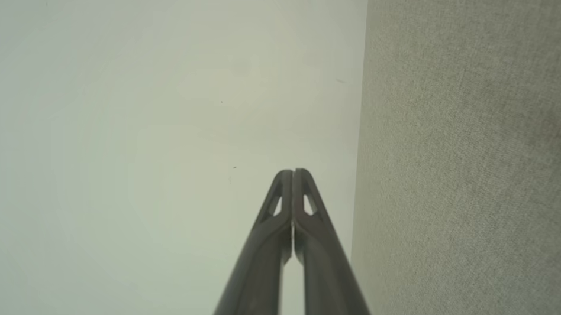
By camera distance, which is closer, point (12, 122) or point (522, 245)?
point (522, 245)

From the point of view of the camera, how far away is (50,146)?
0.513 m

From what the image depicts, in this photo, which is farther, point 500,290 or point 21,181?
point 21,181

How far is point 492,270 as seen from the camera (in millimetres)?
157

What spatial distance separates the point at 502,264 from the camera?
5.84 inches

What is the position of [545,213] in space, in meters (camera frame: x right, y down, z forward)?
(0.124, 0.026, 0.122)

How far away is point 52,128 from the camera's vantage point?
0.505 meters

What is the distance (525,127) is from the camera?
132mm

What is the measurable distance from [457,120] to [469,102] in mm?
16

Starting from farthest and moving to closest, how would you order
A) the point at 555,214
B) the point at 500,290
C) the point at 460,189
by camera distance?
the point at 460,189 > the point at 500,290 > the point at 555,214

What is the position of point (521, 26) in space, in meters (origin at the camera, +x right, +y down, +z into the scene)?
(0.119, -0.065, 0.133)

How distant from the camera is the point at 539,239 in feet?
0.409

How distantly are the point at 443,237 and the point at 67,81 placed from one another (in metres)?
0.571

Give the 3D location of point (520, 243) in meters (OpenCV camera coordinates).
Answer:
(0.125, 0.045, 0.136)

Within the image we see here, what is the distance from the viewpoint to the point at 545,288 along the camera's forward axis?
0.400 ft

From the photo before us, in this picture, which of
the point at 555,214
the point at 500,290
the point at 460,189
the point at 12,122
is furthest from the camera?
the point at 12,122

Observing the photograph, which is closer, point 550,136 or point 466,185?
point 550,136

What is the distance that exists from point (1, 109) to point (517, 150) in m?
0.672

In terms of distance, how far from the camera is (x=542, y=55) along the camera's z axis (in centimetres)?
12.1

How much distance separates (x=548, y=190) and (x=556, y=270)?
0.122 feet

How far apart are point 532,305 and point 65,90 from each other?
2.041 ft

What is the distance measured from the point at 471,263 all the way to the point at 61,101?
1.962 ft

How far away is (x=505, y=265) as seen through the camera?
14.7cm
